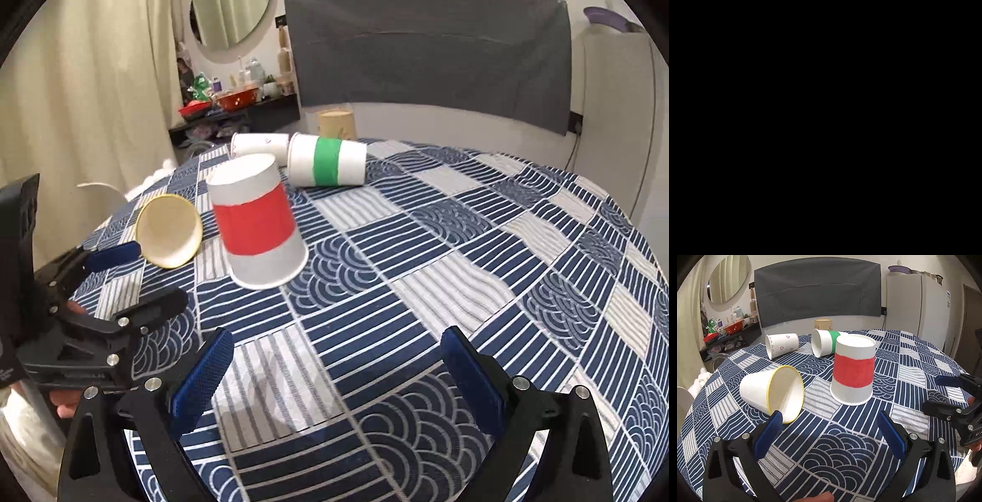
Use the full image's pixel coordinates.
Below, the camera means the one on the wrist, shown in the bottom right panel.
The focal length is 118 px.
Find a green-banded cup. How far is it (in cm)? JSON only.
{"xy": [824, 342], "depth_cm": 26.3}
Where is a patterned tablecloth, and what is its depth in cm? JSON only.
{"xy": [849, 445], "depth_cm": 12.4}
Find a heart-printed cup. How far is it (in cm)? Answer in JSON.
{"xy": [781, 345], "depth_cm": 29.4}
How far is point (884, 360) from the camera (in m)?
0.283
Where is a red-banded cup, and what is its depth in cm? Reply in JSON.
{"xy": [853, 371], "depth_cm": 14.6}
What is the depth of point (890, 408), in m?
0.161
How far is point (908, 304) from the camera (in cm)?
64.1
